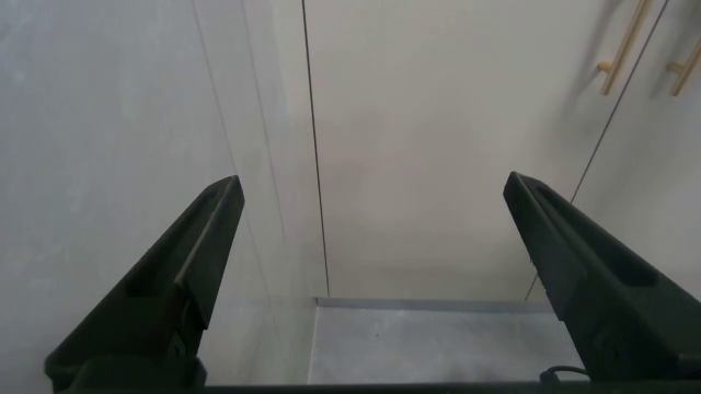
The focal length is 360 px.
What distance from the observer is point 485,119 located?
446mm

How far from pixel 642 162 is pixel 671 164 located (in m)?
0.043

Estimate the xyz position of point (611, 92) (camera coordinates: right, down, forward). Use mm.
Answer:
(315, -129, 427)

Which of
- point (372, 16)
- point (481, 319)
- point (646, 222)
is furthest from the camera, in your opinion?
point (481, 319)

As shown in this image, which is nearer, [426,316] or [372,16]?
[372,16]

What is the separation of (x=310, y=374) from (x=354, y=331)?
4.91 inches

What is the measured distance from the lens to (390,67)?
403 millimetres

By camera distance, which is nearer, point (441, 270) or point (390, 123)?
point (390, 123)

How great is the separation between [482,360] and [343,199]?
47.9 centimetres

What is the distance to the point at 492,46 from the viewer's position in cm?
39.0

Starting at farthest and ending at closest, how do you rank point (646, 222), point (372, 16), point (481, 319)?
point (481, 319)
point (646, 222)
point (372, 16)

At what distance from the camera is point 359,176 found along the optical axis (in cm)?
50.0

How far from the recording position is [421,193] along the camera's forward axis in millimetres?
521

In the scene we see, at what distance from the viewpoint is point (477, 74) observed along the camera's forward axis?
410 millimetres

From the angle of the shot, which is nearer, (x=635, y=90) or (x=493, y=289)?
(x=635, y=90)

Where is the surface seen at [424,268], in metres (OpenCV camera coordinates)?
(0.131, 0.122, 0.632)

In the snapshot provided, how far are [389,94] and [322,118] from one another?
86mm

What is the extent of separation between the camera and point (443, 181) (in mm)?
508

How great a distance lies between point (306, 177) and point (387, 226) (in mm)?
153

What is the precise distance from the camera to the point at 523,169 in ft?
1.627

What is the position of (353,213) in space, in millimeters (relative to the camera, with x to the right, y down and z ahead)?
(4, 22, 547)

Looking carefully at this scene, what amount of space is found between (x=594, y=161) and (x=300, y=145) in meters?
0.401

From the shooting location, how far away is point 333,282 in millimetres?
659
